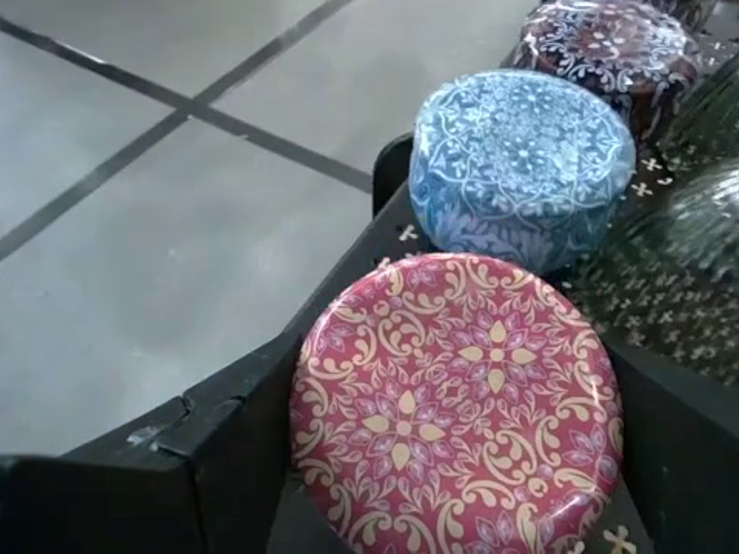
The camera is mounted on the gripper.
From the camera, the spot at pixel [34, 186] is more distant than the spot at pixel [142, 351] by 0.35 m.
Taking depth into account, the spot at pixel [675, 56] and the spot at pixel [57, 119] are 2.09 m apart.
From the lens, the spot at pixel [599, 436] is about 0.08 m away.
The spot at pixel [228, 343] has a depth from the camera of 1.28 m.
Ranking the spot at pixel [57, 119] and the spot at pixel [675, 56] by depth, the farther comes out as the spot at pixel [57, 119].
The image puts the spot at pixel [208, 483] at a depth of 0.07 m.
